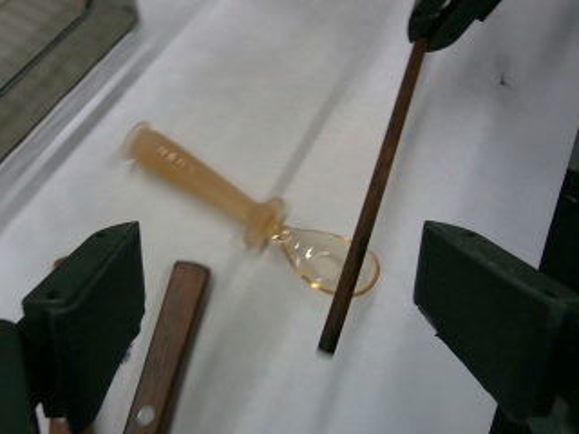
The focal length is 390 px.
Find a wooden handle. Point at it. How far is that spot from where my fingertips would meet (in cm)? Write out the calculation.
Where the fingertips would meet: pixel (283, 243), depth: about 11.4 cm
Wooden handle: pixel (169, 348), depth: about 15.5 cm
Ahead = object depth - fingertip depth = 15.5 - 11.4 = 4.1 cm
Right of the fingertips: about -4.1 cm
Down from the fingertips: about 4.4 cm
Straight-line distance = sqrt(ahead^2 + right^2 + down^2) = sqrt(4.1^2 + (-4.1)^2 + 4.4^2) = 7.3 cm
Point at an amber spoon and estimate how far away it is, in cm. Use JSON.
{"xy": [256, 217], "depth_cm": 18.1}
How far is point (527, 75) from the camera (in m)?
0.228
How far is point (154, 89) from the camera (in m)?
0.214
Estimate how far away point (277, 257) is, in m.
0.181
